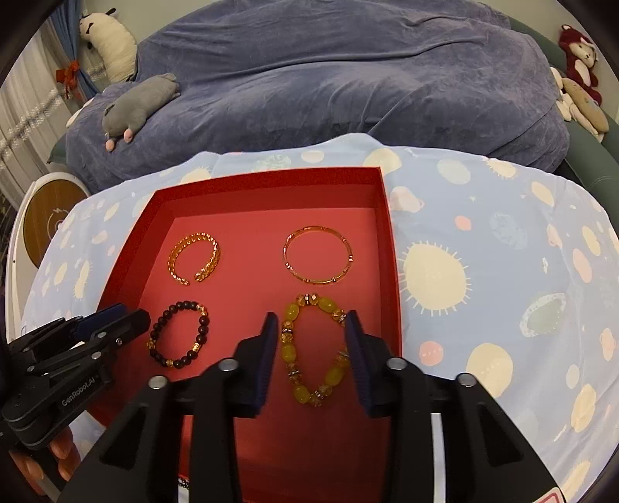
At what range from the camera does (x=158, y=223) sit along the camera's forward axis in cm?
23.2

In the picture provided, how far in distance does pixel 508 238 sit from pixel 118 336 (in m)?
0.344

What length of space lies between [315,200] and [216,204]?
0.106m

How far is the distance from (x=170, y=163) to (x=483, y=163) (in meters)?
0.912

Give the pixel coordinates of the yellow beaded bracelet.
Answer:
[314,350]

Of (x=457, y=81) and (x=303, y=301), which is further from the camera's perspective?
(x=457, y=81)

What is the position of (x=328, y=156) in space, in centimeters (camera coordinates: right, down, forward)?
(2.2, -12.9, 27.8)

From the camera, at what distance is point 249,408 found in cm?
6.4

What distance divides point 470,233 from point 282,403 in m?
0.220

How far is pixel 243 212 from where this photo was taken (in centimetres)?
24.4

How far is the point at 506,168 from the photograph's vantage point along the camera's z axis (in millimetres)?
240

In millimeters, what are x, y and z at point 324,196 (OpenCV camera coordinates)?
(13, -59, 218)

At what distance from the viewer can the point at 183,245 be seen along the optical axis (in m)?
0.230

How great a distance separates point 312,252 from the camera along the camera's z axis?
0.205 metres

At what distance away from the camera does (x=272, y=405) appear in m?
0.143

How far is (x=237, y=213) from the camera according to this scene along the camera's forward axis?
244mm

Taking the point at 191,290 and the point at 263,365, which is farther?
the point at 191,290

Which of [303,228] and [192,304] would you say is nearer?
[192,304]
